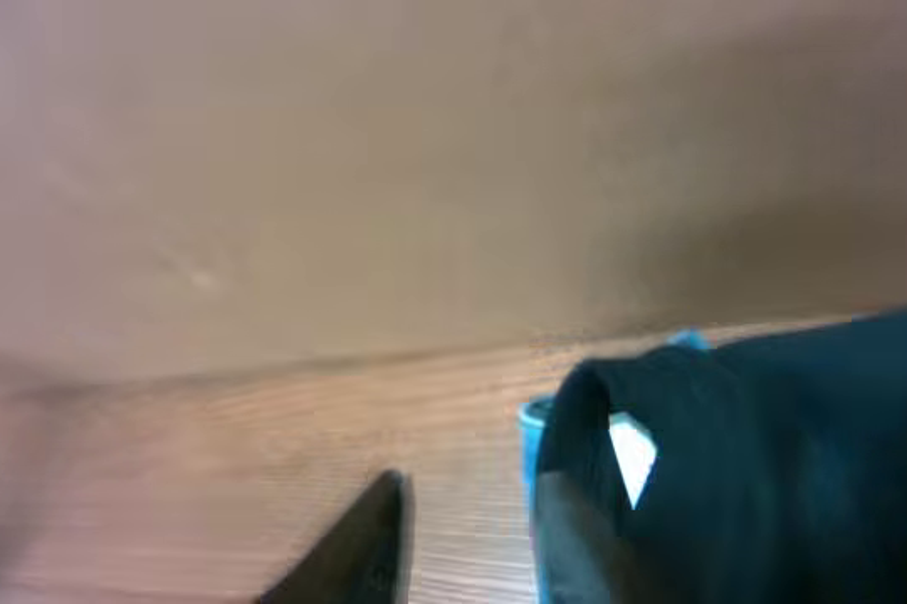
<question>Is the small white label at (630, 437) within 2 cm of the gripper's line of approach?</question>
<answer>Nope</answer>
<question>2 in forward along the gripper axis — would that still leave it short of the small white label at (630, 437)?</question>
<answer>Nope</answer>
